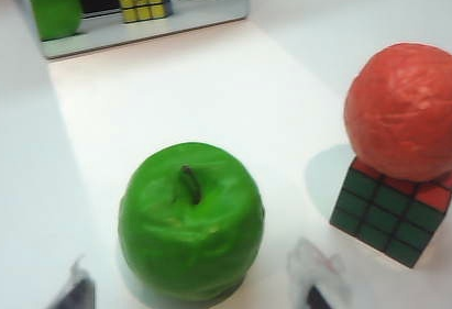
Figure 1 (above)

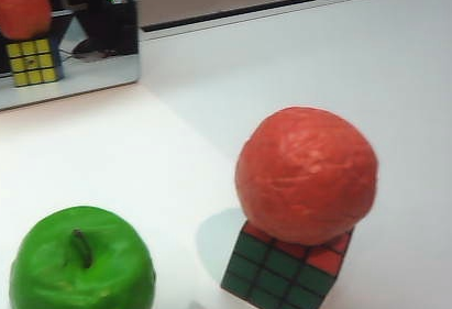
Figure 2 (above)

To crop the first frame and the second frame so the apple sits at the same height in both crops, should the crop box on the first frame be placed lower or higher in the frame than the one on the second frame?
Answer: Higher.
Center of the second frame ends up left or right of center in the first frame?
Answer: Right.
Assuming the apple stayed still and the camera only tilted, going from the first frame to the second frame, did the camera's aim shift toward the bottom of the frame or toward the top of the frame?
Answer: Toward the top of the frame.
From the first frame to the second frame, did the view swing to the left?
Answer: No.
